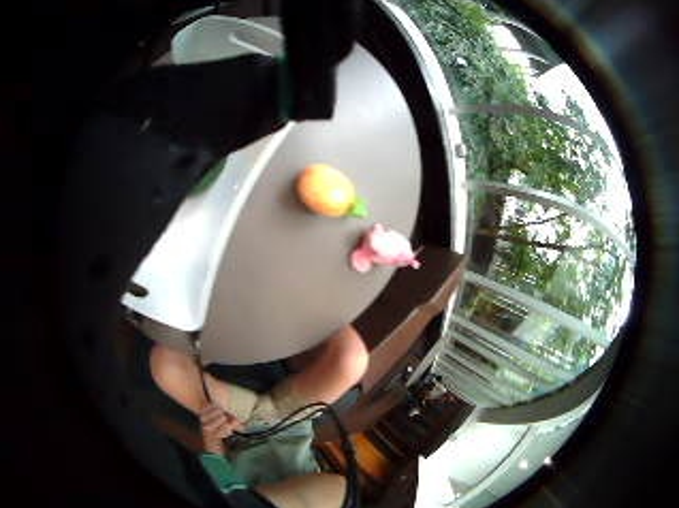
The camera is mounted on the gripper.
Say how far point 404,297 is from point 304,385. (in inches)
approx. 26.5 in
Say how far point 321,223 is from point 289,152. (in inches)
approx. 6.3 in
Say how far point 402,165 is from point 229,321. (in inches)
approx. 23.4 in
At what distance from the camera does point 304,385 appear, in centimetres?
approx. 41.9 cm
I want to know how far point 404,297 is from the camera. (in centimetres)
approx. 86.0 cm
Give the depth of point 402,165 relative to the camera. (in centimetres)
approx. 41.0 cm
